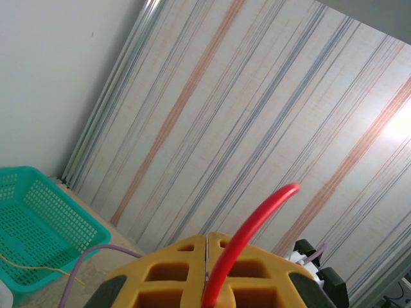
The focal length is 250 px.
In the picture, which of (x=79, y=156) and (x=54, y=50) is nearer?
(x=54, y=50)

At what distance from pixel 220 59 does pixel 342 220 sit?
602mm

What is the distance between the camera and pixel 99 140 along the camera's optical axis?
3.075 ft

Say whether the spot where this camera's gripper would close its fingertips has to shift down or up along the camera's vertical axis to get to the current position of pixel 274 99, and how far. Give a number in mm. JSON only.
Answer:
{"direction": "up", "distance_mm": 194}

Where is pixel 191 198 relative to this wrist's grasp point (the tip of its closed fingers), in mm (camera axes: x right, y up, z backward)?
(-41, -125, -757)

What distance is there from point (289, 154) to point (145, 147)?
0.482 metres

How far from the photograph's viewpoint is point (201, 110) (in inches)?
32.15

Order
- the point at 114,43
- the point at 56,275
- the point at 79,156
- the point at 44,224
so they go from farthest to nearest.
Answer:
the point at 79,156 → the point at 114,43 → the point at 44,224 → the point at 56,275

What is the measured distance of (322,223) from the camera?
2.410 ft

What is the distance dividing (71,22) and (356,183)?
0.922 meters

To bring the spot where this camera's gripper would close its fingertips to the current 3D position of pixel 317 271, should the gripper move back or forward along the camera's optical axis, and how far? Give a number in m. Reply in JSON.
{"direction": "forward", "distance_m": 0.300}

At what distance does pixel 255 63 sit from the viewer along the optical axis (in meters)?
0.755

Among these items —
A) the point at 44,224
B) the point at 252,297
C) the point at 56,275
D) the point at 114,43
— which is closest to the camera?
the point at 252,297

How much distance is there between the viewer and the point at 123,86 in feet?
2.915

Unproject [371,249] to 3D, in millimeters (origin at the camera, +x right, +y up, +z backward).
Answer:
(480, -275, -702)

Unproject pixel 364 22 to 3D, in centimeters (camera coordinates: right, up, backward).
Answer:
(43.3, 34.9, -66.3)

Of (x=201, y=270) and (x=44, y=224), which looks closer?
(x=201, y=270)

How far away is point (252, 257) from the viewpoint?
7.1 centimetres

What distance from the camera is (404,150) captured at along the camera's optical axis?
2.163ft

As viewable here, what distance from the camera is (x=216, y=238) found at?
85 mm

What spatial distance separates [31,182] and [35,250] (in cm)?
20.5

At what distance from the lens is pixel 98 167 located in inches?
37.41

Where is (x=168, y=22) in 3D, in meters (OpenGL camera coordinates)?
(-0.114, 0.431, -0.822)

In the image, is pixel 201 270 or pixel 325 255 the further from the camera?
pixel 325 255

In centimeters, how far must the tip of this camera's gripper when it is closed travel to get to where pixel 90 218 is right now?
69.7

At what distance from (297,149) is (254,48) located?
329 mm

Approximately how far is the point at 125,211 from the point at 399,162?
87.9 cm
